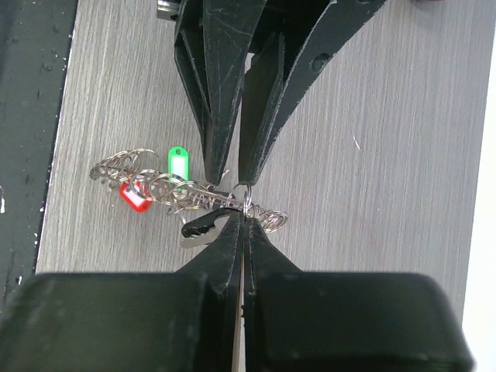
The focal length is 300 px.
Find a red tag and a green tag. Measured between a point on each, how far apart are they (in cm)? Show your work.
Red tag: at (140, 207), depth ≈ 30.4 cm
Green tag: at (178, 155), depth ≈ 32.6 cm
Difference in the image plane ≈ 6.4 cm
Depth difference = 32.6 − 30.4 = 2.2 cm
Distance = √(difference in the image plane² + depth difference²) = √(6.4² + 2.2²) = 6.8 cm
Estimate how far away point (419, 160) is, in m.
0.510
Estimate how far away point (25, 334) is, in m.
0.030
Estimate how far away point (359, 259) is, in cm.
45.5
